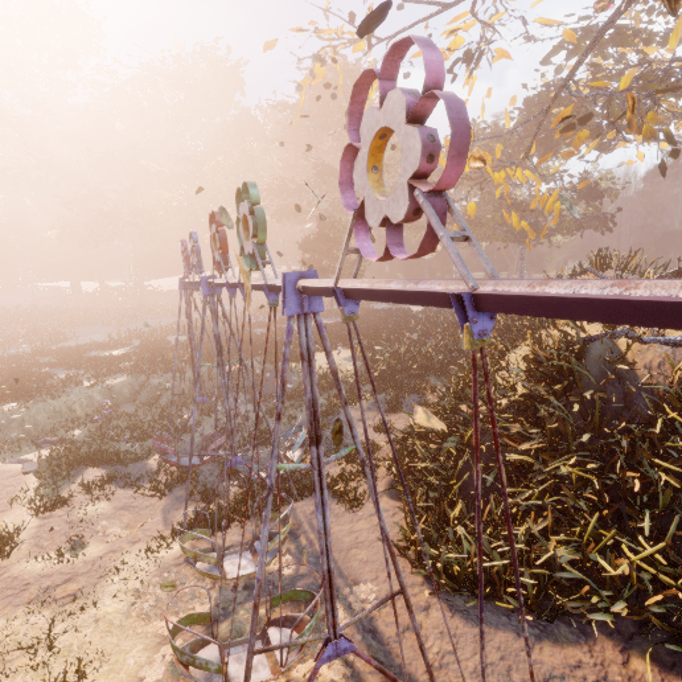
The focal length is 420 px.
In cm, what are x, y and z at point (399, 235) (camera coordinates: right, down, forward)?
(36, -64, 267)

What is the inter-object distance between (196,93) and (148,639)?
231ft

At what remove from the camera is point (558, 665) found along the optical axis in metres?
6.48

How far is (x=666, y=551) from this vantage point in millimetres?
7348

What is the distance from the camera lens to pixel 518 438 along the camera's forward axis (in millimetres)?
9418

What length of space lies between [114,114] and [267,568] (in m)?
66.0

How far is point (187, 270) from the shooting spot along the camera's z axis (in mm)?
12850

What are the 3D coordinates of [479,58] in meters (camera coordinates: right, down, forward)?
(5.39, -11.08, 17.61)

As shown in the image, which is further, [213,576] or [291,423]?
[291,423]

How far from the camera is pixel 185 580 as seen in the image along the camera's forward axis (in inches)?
343

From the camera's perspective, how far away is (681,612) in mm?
6386

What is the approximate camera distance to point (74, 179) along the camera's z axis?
53.1m

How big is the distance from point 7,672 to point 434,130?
10126 mm

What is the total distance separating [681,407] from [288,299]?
7.74 m

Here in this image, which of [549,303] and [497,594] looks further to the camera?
[497,594]

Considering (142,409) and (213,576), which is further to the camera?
(142,409)

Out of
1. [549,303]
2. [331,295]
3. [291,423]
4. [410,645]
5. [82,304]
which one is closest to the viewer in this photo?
[549,303]

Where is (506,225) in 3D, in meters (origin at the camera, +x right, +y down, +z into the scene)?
(14.88, -10.35, 39.66)

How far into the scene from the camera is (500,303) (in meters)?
1.89

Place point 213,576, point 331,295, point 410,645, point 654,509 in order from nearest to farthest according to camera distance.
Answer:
point 331,295
point 410,645
point 654,509
point 213,576

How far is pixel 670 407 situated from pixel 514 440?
2.93 m

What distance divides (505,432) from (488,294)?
363 inches

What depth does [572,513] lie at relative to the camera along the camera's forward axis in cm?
795
